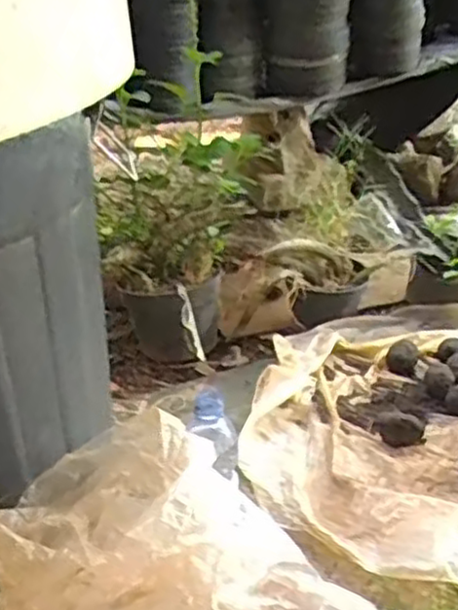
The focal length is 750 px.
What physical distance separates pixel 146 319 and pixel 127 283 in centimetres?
7.2

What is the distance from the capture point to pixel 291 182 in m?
1.724

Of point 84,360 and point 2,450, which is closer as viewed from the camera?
point 2,450

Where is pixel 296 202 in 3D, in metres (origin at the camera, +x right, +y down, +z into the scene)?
(0.151, -0.224, 1.727)

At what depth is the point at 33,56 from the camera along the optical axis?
0.537 meters

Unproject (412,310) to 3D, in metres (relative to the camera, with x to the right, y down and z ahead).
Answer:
(0.343, 0.016, 1.420)

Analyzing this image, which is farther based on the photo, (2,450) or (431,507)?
(431,507)

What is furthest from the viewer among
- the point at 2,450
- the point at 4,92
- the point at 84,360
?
the point at 84,360

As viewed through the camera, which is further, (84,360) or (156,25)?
(156,25)

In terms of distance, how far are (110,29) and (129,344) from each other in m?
0.768

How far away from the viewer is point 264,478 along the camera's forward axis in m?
1.002

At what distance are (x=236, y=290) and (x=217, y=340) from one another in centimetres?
14.4

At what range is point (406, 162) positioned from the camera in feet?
6.319

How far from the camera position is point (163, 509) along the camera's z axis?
0.552m

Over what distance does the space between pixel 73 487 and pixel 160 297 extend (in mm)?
548

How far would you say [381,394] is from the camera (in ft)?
3.872

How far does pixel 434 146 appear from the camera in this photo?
2.094 metres

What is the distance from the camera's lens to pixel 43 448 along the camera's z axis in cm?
73.7

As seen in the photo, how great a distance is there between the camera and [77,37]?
1.937 ft

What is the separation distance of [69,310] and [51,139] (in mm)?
170

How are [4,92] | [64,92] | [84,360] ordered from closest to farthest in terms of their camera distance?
[4,92] < [64,92] < [84,360]

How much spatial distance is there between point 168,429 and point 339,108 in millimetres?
1447

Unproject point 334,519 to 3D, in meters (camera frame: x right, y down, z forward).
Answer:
(0.132, 0.270, 0.914)
